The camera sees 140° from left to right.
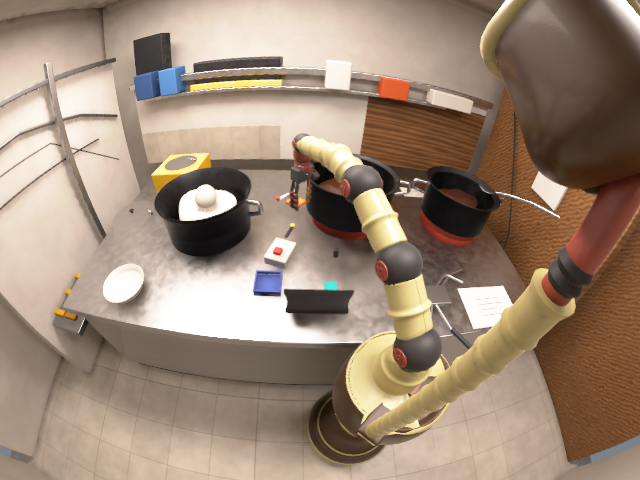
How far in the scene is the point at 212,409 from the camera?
1.426m

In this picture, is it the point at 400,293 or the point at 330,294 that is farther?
the point at 330,294

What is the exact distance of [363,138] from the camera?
2.113 m

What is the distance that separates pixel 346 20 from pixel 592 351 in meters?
3.406

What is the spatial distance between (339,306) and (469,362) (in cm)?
87.1

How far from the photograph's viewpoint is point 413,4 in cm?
153.7

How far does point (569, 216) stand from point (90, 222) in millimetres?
3553

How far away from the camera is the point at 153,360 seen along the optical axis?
4.606 feet

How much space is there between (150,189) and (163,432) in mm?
1857

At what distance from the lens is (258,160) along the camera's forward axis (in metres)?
2.601

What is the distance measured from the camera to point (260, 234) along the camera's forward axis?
4.925 feet

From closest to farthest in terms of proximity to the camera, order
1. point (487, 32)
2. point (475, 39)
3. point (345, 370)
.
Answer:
1. point (487, 32)
2. point (345, 370)
3. point (475, 39)

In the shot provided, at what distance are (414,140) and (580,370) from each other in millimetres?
2522

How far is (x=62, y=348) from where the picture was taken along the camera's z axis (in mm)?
1119

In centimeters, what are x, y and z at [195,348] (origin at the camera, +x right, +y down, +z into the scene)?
(-65.9, 57.4, 119.9)

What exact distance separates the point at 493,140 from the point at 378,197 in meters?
2.204

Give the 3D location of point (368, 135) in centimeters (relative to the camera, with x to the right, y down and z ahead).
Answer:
(41.4, -89.3, 209.4)

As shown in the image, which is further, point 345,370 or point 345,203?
point 345,203

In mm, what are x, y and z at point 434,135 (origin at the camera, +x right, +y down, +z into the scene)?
(1029, -939, 2074)

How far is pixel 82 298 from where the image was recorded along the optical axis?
1.003 m

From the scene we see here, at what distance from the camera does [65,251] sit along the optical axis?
4.150 feet

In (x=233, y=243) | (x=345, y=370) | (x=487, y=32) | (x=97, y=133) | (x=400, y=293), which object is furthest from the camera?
(x=97, y=133)

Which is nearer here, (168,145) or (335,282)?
(335,282)
